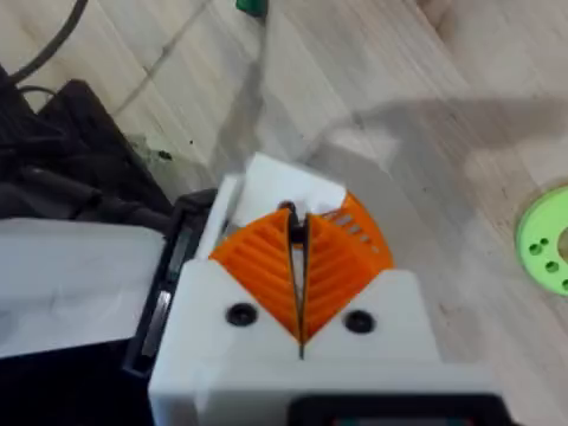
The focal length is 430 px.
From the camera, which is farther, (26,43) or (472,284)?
(26,43)

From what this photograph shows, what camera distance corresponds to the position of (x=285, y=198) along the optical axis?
218mm

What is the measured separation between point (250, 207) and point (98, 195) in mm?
96

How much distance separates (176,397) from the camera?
111 mm

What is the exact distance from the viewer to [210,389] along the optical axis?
0.107 metres

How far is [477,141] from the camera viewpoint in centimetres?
35.3

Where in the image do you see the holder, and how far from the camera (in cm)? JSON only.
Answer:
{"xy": [278, 188], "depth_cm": 21.9}

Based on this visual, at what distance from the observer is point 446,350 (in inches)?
15.61

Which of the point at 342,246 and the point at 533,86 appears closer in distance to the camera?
the point at 342,246

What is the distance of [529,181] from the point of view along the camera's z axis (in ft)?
1.149

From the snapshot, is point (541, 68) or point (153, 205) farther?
point (153, 205)

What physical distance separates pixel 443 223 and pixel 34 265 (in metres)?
0.309

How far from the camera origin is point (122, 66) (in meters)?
0.415

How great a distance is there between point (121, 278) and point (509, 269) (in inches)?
12.36

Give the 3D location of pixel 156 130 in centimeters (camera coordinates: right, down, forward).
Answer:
(-12.3, -8.0, 42.1)

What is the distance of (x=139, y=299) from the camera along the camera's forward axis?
22.2 cm

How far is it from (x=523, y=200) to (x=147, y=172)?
343 mm

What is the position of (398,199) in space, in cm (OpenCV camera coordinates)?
(10.0, -1.2, 37.8)
